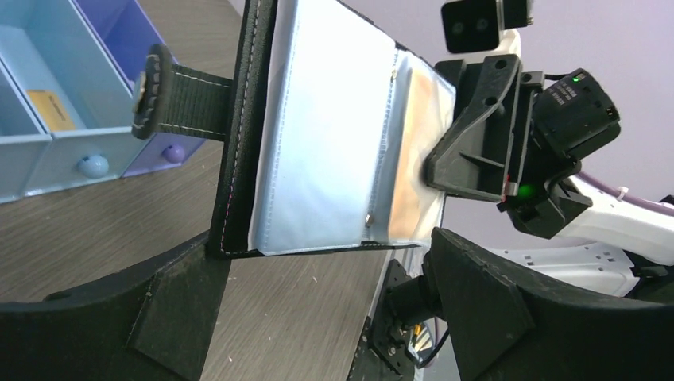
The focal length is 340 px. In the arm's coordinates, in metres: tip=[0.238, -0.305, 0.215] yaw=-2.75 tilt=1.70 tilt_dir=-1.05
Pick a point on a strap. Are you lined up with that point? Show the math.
Strap: at (181, 94)
Spot straight below the gripper: (329, 233)
Gap right in the picture: about -0.078 m
Gap up in the picture: about -0.008 m (measured in the arm's xy plane; from this camera angle, the point appears above the landing spot)
Picture right, in the arm's axes = (cos(yaw), sin(yaw)) = (cos(-2.75), sin(-2.75)) = (-0.924, -0.382)
Picture up, in the arm's axes = (-sin(yaw), cos(yaw)) = (0.382, -0.924)
Move = gap right * picture right + gap up * picture up = -0.078 * (-0.924, -0.382) + (-0.008) * (0.382, -0.924) = (0.069, 0.037) m
Goal = tip + move = (0.238, -0.305) + (0.069, 0.037) = (0.307, -0.268) m
Length of the move = sqrt(0.069^2 + 0.037^2) = 0.078 m
Lined up (within 0.02 m)? 0.078 >= 0.02, so no
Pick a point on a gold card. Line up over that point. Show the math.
Gold card: at (417, 202)
Spot straight below the gripper: (329, 233)
Gap right in the picture: about 0.041 m
Gap up in the picture: about 0.033 m
Picture right, in the arm's axes = (cos(yaw), sin(yaw)) = (cos(-2.75), sin(-2.75)) = (-0.924, -0.382)
Picture up, in the arm's axes = (-sin(yaw), cos(yaw)) = (0.382, -0.924)
Move = gap right * picture right + gap up * picture up = 0.041 * (-0.924, -0.382) + 0.033 * (0.382, -0.924) = (-0.025, -0.046) m
Goal = tip + move = (0.238, -0.305) + (-0.025, -0.046) = (0.213, -0.351) m
Length of the move = sqrt((-0.025)^2 + (-0.046)^2) = 0.052 m
Lined up already (within 0.02 m)? 0.052 >= 0.02, so no
